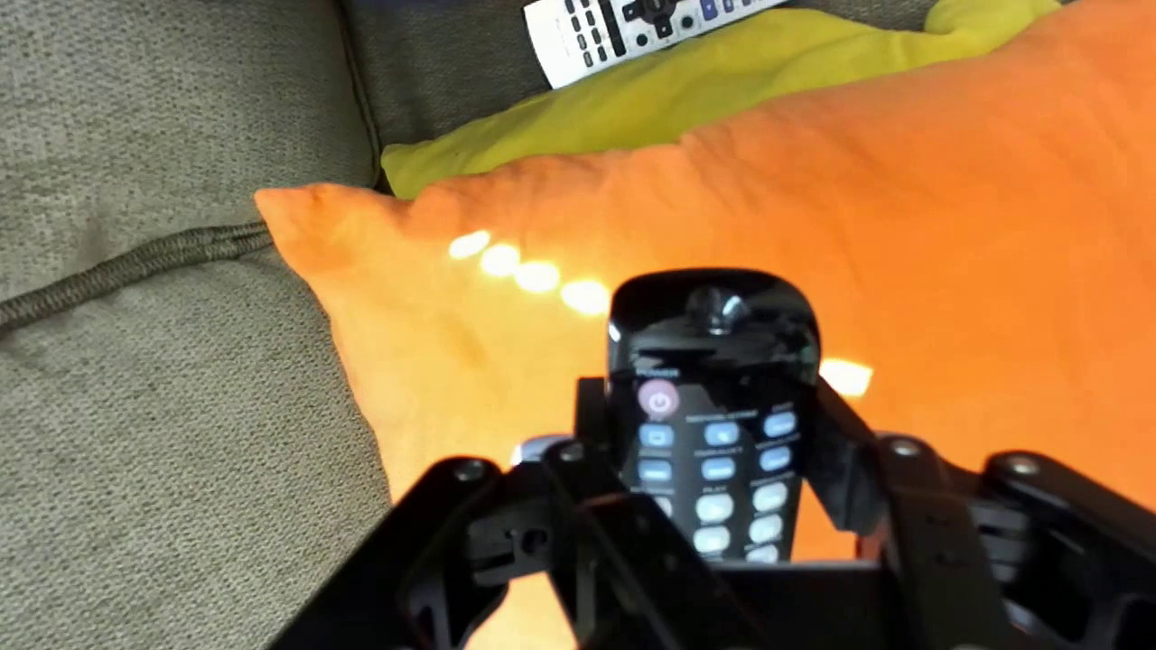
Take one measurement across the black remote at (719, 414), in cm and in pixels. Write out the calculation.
Real size ≈ 4.4 cm
Edges: (609, 409), (805, 418)
Apparent size = √((805 - 609)² + (418 - 409)²) = 196 px
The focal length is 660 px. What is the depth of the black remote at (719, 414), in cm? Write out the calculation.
Depth = focal length × real size / apparent size = 660 × 4.4 / 196 = 14.8 cm
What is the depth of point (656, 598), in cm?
7.9
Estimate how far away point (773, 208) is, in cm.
23.2
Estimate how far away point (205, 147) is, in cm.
31.4
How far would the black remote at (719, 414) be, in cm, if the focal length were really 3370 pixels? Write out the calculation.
Depth = focal length × real size / apparent size = 3370 × 4.4 / 196 = 75.7 cm
